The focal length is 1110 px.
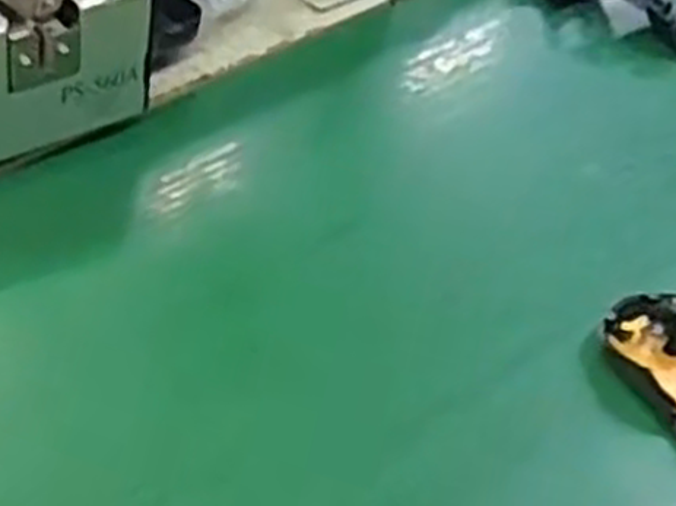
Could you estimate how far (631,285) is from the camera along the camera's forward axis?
54.5 centimetres

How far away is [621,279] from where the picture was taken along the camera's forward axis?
547mm

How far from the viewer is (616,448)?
463mm

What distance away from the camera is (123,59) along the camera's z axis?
523mm

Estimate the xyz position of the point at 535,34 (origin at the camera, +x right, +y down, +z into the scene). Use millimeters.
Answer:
(112, -132, 700)

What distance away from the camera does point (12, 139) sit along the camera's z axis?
507 mm

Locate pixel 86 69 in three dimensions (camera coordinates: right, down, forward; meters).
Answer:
(-0.118, -0.088, 0.512)

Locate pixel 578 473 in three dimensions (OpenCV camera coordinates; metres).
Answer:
(0.085, 0.081, 0.450)

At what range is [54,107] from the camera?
51.3cm

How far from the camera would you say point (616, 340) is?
0.504m

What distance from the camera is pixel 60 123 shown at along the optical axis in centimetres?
52.1

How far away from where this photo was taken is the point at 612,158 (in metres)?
0.619
